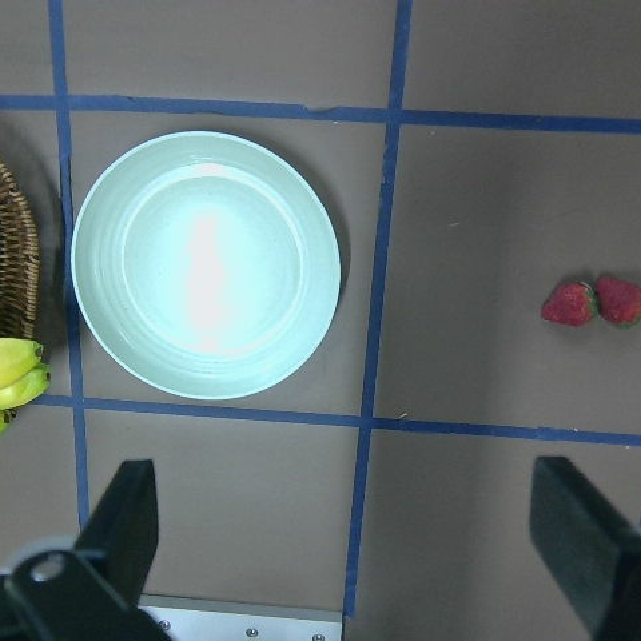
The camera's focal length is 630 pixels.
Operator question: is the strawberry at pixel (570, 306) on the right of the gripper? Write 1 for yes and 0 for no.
1
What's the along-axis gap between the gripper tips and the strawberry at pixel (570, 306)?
approx. 29.4 centimeters
